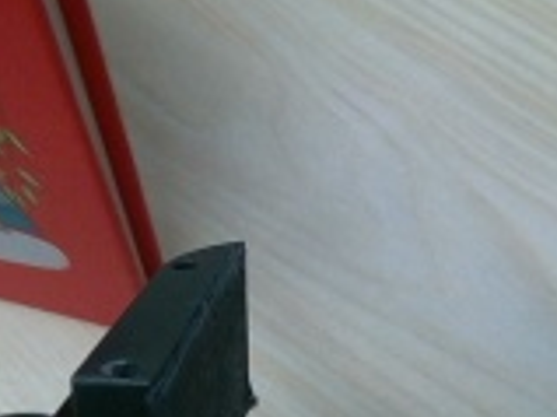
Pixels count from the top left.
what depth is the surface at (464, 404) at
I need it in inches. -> 5.5 in
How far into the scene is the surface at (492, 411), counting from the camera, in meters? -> 0.139 m
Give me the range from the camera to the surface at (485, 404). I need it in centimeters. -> 14.0 cm
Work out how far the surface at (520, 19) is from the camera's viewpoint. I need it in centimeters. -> 19.5 cm
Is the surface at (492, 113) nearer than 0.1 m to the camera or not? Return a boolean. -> false
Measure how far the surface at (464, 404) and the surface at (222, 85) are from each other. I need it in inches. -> 3.8 in
